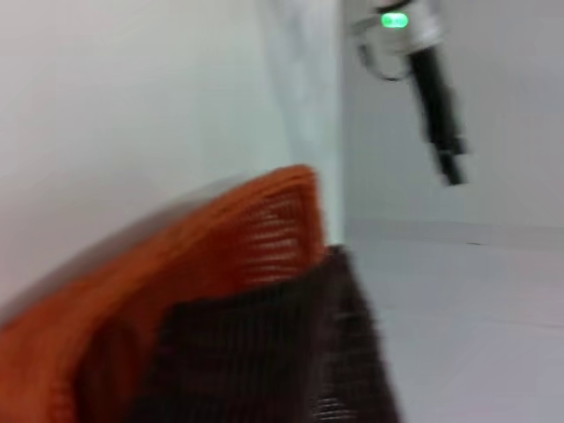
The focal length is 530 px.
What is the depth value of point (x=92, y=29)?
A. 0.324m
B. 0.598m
A
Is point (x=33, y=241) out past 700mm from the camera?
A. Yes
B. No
B
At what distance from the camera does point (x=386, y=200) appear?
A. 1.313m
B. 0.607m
A
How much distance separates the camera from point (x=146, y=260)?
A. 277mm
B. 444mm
A
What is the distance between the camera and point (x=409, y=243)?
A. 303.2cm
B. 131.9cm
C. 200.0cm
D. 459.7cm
B
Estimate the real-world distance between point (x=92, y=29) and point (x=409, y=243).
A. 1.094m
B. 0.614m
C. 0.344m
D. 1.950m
A
